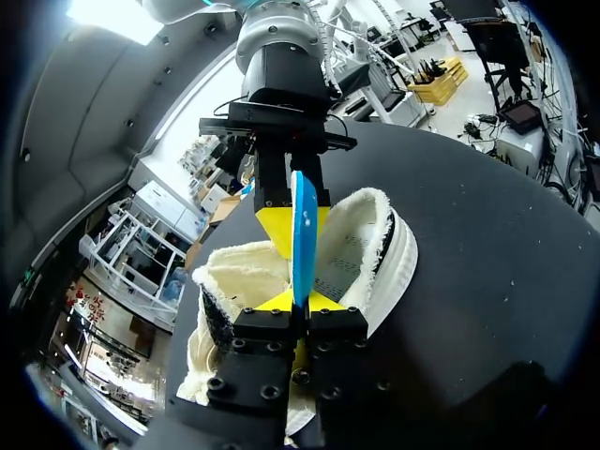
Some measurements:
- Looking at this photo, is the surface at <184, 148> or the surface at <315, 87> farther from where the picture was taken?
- the surface at <184, 148>
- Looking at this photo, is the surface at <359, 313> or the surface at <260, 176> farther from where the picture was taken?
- the surface at <260, 176>
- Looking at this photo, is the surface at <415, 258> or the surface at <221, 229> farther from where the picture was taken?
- the surface at <221, 229>
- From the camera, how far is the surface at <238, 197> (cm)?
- about 155.9 cm
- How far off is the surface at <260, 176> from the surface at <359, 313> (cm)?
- about 10.6 cm
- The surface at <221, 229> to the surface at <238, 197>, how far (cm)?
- about 102.9 cm
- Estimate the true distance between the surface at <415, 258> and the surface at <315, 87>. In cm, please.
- about 15.2 cm
